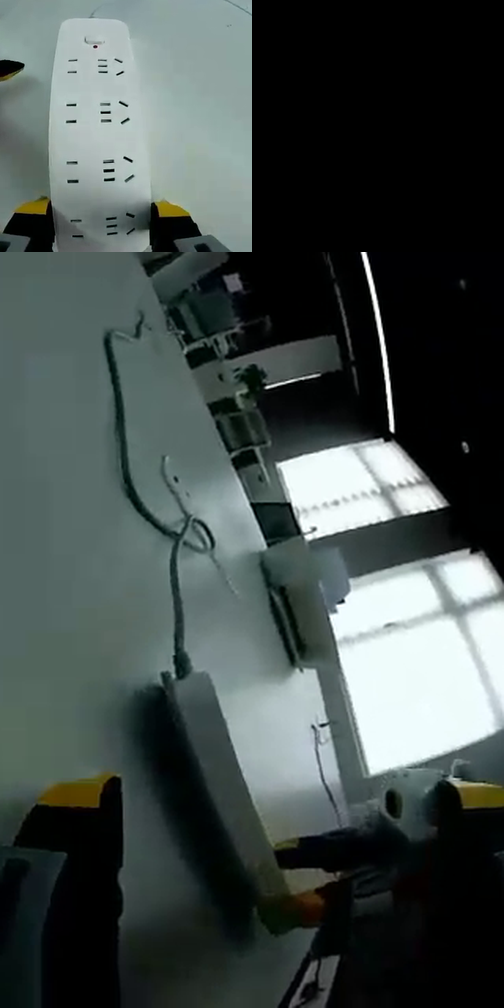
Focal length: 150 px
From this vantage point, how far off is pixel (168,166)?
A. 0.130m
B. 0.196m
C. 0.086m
A. 0.130m
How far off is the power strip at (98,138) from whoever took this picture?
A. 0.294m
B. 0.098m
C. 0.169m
B. 0.098m
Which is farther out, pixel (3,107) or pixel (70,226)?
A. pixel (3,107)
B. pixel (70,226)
A. pixel (3,107)
